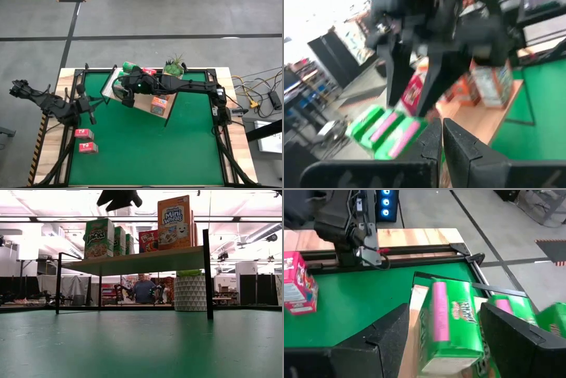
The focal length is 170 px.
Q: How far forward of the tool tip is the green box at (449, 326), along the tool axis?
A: around 0.016 meters
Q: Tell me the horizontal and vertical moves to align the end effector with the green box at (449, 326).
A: right: 0.003 meters, down: 0.023 meters
